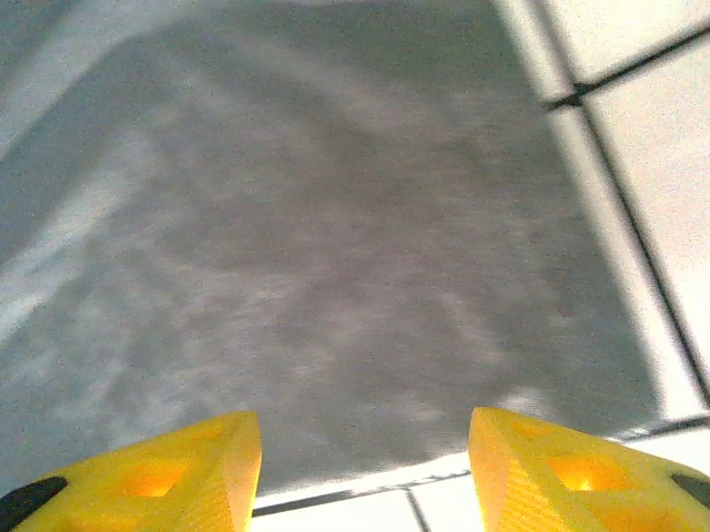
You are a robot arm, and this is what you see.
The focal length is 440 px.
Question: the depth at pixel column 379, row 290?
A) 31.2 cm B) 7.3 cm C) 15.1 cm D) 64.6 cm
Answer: C

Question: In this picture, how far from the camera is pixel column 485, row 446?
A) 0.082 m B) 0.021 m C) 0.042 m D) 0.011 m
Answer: A

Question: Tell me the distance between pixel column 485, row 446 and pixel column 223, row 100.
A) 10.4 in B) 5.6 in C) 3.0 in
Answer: B

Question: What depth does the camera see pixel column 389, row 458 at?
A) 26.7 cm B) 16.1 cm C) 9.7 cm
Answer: B

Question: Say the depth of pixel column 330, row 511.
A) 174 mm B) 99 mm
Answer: A

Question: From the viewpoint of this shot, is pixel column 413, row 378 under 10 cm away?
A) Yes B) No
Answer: B

